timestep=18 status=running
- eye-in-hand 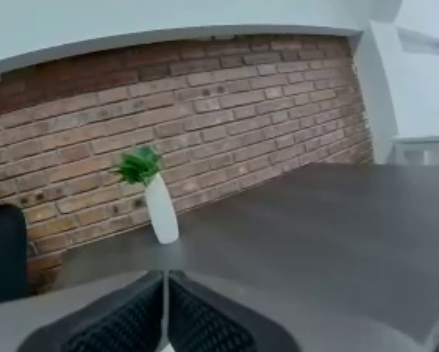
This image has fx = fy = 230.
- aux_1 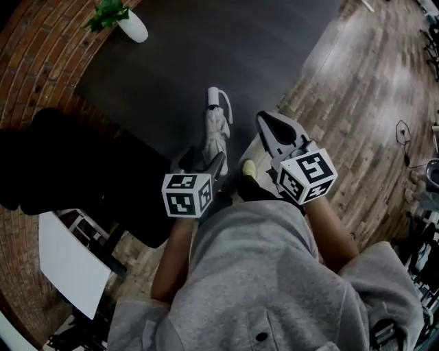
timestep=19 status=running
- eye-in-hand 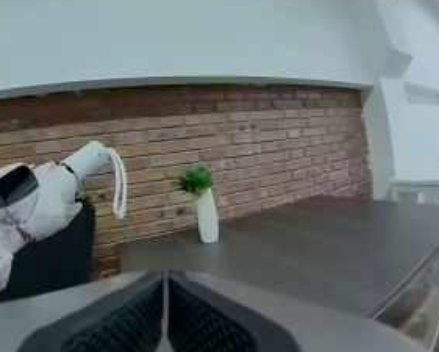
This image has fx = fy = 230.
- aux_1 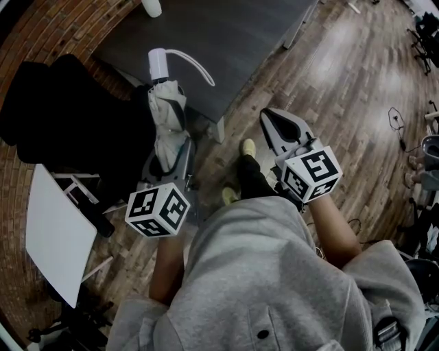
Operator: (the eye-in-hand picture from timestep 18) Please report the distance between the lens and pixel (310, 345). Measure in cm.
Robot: about 27.7 cm
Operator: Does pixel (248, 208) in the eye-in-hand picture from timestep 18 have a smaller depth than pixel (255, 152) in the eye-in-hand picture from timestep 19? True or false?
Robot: true
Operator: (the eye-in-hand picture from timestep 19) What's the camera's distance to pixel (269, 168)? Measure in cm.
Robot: about 131.6 cm
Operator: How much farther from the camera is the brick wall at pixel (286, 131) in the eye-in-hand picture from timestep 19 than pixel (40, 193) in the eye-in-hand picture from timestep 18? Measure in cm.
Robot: 69.2 cm
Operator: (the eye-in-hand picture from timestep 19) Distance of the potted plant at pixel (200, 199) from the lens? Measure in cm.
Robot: about 88.7 cm
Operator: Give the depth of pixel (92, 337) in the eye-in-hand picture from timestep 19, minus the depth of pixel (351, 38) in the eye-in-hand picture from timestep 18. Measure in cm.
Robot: -133.6 cm
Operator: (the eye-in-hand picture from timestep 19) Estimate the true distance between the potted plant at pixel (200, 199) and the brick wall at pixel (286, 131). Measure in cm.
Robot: about 75.3 cm
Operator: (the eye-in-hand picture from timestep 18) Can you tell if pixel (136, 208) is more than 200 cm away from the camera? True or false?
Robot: false
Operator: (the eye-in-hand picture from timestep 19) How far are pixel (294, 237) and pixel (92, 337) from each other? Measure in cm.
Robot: about 87.1 cm
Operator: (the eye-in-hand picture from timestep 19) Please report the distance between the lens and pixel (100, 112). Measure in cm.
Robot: about 91.7 cm
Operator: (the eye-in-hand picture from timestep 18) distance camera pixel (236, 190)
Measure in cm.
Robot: about 104.8 cm
